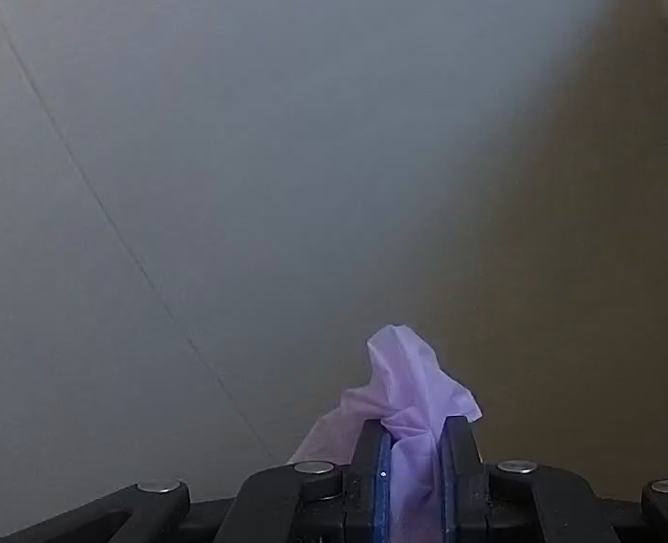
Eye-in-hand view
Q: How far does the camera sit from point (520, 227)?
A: About 37.1 cm
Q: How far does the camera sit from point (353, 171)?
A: About 37.0 cm
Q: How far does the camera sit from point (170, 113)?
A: About 36.9 cm
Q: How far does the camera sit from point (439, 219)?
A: About 37.6 cm
